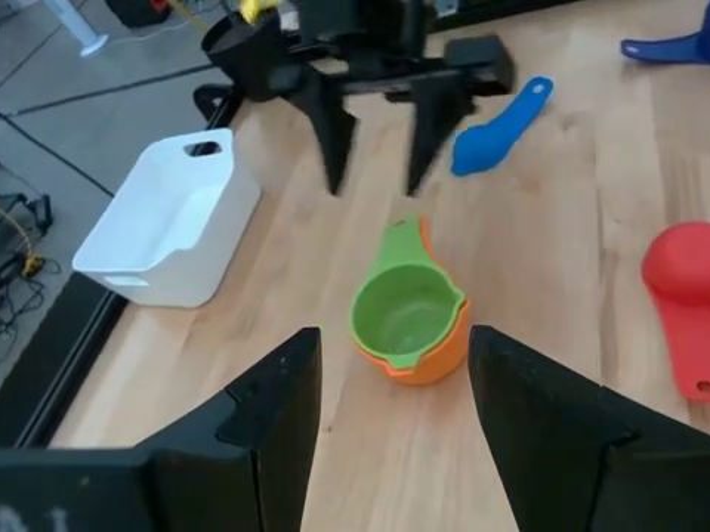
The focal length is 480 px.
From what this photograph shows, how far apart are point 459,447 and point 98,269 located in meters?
0.38

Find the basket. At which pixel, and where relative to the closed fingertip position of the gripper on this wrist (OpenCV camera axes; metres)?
(164, 222), offset (-0.245, -0.074, 0.480)

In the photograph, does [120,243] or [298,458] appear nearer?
[298,458]

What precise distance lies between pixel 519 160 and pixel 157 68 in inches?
144.12

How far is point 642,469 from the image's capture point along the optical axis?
0.05m

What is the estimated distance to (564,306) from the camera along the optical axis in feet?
1.16

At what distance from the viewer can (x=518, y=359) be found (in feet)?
0.28

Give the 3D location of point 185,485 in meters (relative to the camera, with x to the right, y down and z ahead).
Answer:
(-0.015, 0.019, 0.041)

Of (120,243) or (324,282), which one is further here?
(120,243)

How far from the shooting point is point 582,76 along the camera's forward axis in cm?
49.5

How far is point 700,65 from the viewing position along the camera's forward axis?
44.3 cm

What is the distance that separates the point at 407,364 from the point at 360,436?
7.8cm

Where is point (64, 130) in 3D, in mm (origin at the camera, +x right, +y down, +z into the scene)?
(-2101, -977, 3427)

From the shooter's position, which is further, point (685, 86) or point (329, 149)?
point (685, 86)

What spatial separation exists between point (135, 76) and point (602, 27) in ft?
12.34

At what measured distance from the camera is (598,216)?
38.9 cm

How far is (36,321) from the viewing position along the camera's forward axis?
215.1 centimetres

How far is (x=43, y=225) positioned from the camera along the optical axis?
8.634 ft
